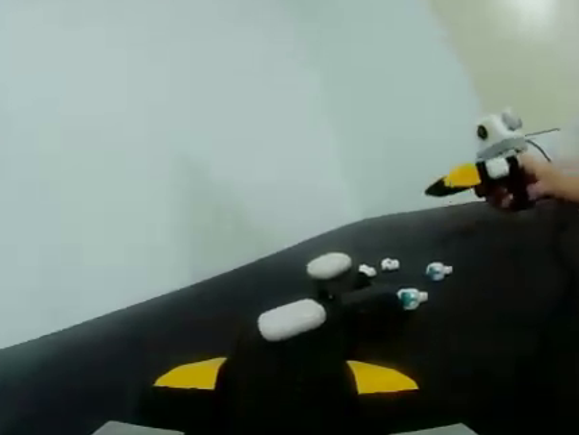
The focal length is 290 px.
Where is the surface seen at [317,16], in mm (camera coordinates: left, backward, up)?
(-108, -891, 764)

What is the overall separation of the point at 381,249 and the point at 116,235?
51.9 centimetres

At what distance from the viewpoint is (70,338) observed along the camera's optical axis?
0.335 meters

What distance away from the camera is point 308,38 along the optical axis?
0.948 meters

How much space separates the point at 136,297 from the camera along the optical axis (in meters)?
0.531

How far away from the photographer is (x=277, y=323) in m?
0.226

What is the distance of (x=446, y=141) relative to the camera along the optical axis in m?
0.716

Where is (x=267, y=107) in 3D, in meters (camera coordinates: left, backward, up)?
(0.064, -0.811, 0.329)

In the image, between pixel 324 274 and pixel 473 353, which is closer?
pixel 473 353

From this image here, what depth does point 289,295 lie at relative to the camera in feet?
1.154

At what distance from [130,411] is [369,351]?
174 mm

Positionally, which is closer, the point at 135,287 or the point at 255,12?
the point at 135,287

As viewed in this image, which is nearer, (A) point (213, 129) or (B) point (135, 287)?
(B) point (135, 287)

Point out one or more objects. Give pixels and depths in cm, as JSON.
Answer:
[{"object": "white charging case", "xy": [292, 320], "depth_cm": 22.6}, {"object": "black counter", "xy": [88, 365], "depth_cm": 22.8}]

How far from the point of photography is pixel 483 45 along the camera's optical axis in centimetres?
53.8

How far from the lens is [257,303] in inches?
13.90

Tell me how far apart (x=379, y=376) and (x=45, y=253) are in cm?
60.7

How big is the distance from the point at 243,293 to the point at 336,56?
0.871 metres
